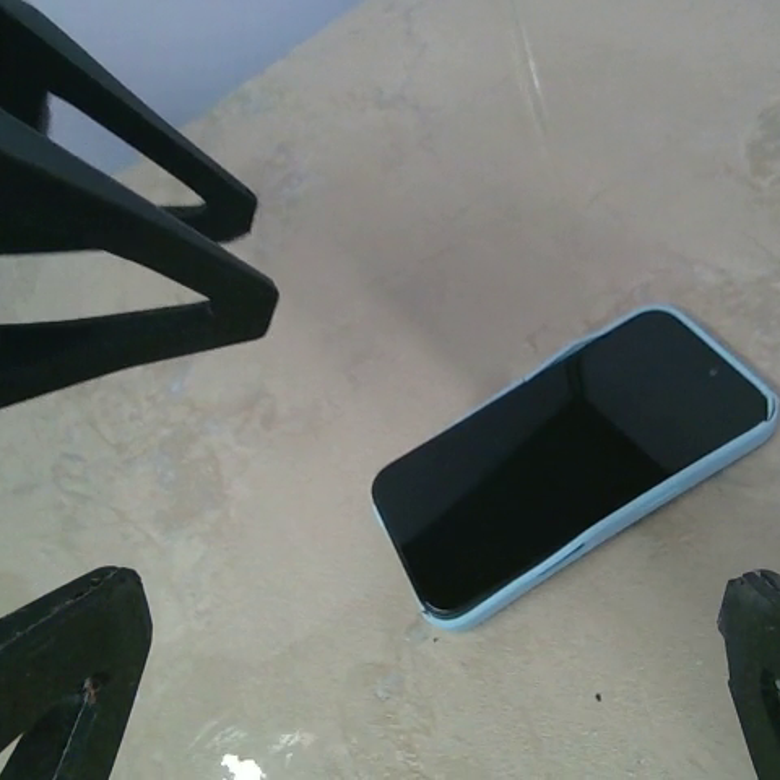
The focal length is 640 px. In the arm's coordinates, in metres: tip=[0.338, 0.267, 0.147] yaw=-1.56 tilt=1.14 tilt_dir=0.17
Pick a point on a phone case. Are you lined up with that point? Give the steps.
Phone case: at (756, 437)
Where the gripper would land, going straight down: (578, 747)
Error right in the picture ≈ 0.078 m
Error up in the picture ≈ 0.092 m
Picture right, in the arm's axes = (cos(yaw), sin(yaw)) = (cos(-1.56), sin(-1.56)) = (0.011, -1.000)
Picture up, in the arm's axes = (-sin(yaw), cos(yaw)) = (1.000, 0.011)
Move = error right * picture right + error up * picture up = 0.078 * (0.011, -1.000) + 0.092 * (1.000, 0.011) = (0.093, -0.077) m
Goal = tip + move = (0.338, 0.267) + (0.093, -0.077) = (0.431, 0.190) m
Distance to move = sqrt(0.093^2 + (-0.077)^2) = 0.121 m
Lined up (within 0.02 m)? 0.121 >= 0.02, so no
